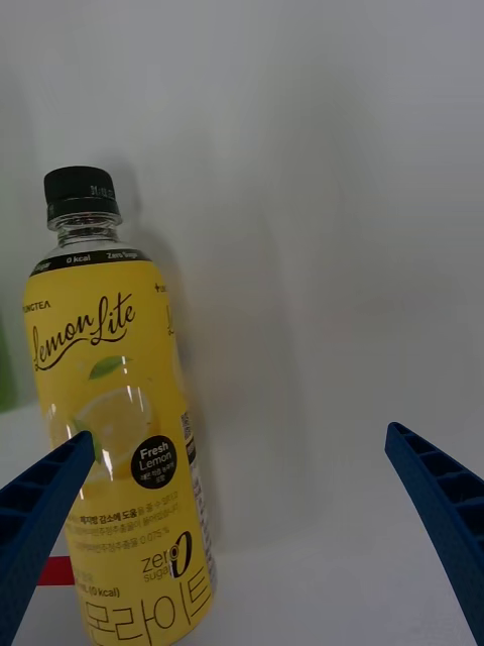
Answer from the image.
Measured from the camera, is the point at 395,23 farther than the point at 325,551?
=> No.
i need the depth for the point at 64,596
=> 247mm.
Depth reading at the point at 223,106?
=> 193mm.
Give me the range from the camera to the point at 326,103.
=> 181mm.
